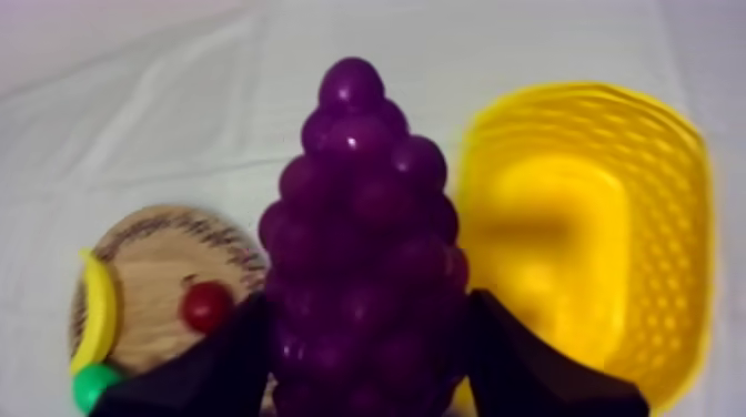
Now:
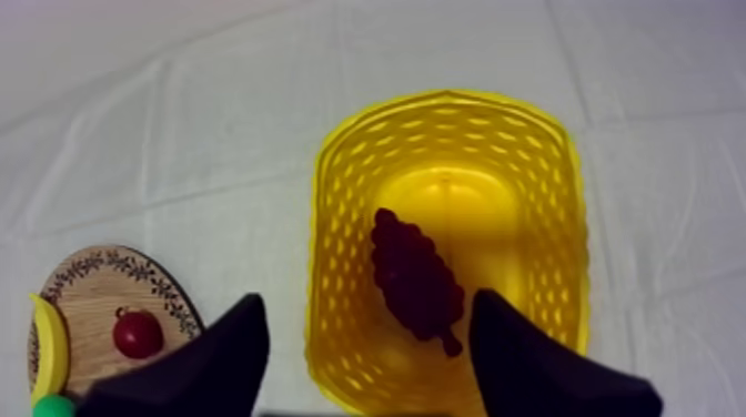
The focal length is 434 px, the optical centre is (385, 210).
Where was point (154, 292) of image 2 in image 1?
[230, 262]
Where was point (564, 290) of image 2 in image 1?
[681, 296]
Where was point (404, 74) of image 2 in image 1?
[524, 59]
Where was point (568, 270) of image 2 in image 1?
[688, 278]
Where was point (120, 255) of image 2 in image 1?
[191, 219]
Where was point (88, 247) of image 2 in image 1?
[154, 206]
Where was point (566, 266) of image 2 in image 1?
[686, 274]
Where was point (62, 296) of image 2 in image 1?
[118, 257]
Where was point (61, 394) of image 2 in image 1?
[105, 363]
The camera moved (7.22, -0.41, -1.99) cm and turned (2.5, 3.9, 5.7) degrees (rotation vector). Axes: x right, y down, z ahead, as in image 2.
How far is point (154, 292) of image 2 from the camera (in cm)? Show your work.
Same point in image 1: (230, 262)
Lens distortion: too large to triangulate
Estimated depth ≈ 38.3 cm
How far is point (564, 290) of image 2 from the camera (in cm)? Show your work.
Same point in image 1: (681, 296)
Lens distortion: too large to triangulate
Estimated depth ≈ 28.2 cm
